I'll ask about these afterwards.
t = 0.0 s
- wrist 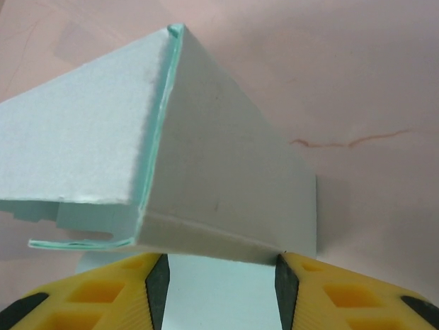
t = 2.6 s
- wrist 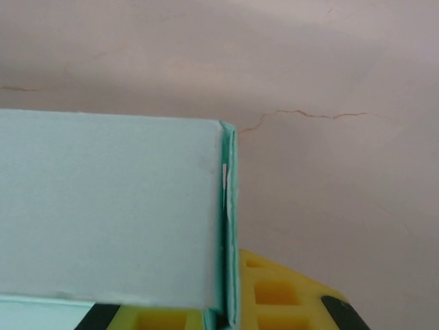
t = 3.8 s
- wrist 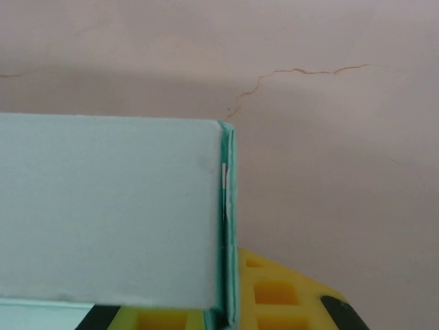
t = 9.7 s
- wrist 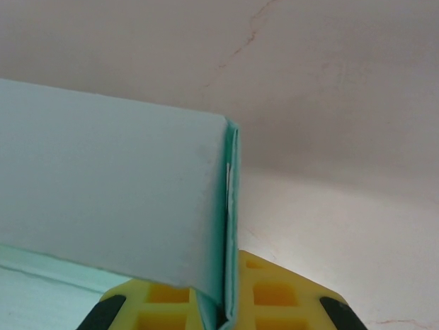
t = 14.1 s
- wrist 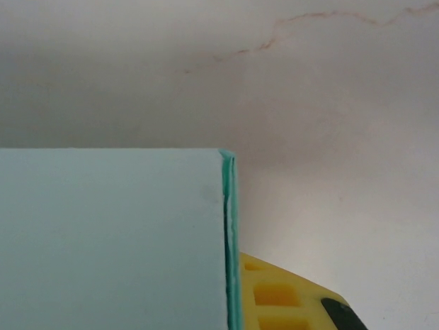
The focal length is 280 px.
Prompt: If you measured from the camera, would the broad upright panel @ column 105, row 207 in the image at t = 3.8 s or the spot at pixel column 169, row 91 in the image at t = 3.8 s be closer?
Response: the broad upright panel @ column 105, row 207 in the image at t = 3.8 s

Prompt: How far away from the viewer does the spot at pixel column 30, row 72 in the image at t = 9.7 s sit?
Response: roughly 16.0cm

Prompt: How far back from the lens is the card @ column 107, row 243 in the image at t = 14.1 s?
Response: roughly 5.4cm

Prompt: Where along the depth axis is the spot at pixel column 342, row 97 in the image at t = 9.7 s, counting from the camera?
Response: roughly 12.8cm

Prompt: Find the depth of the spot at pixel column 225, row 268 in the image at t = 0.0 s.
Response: roughly 15.0cm

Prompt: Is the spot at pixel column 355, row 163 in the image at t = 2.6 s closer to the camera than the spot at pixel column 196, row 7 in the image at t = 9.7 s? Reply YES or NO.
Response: NO

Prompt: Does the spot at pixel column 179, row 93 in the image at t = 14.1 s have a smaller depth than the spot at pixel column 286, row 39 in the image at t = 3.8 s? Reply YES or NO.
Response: YES

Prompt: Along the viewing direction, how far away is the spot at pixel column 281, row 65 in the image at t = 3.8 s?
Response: roughly 18.6cm

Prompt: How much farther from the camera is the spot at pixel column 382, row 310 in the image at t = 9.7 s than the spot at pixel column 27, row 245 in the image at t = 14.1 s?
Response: 8.4cm

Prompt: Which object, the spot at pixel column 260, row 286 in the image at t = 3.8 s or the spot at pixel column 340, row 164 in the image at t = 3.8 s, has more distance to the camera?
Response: the spot at pixel column 340, row 164 in the image at t = 3.8 s

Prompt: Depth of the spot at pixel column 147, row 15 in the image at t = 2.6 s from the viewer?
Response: roughly 22.6cm

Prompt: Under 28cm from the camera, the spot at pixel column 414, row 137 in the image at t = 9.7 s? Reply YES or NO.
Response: YES

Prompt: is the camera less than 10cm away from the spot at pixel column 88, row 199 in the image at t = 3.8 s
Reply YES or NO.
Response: YES

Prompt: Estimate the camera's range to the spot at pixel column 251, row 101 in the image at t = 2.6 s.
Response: roughly 19.7cm

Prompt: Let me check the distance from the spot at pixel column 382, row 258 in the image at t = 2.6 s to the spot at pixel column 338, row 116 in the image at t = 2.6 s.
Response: roughly 9.5cm

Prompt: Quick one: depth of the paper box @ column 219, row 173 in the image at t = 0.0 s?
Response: roughly 6.7cm

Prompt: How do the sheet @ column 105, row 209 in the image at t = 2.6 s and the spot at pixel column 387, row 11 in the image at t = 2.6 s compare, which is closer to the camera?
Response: the sheet @ column 105, row 209 in the image at t = 2.6 s

